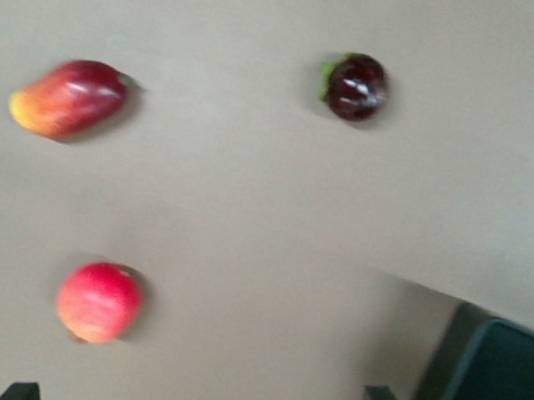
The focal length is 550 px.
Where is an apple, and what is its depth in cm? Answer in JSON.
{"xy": [97, 300], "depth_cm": 52.3}
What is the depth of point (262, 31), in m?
0.545
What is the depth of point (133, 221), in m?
0.580
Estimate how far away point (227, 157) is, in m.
0.559
